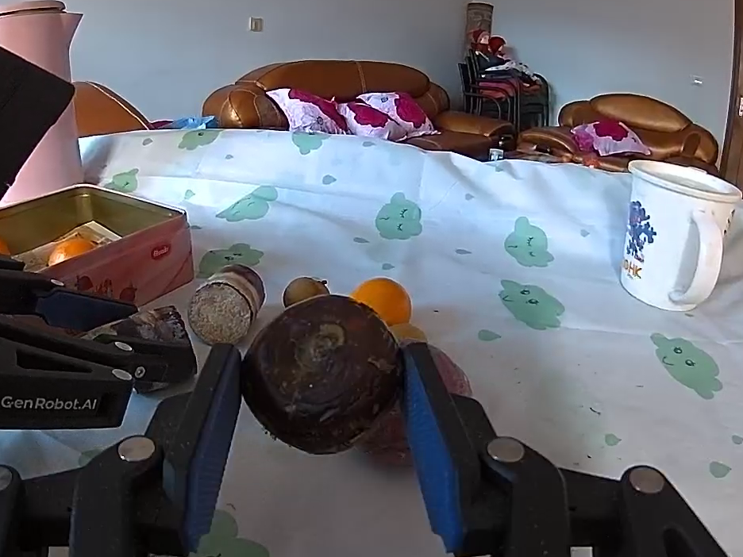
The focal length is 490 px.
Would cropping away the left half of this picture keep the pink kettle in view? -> no
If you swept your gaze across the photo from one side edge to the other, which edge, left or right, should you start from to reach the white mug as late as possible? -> left
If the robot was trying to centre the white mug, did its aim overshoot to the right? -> no
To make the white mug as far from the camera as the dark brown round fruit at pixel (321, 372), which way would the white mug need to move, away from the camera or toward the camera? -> toward the camera
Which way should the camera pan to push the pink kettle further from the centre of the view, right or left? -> right
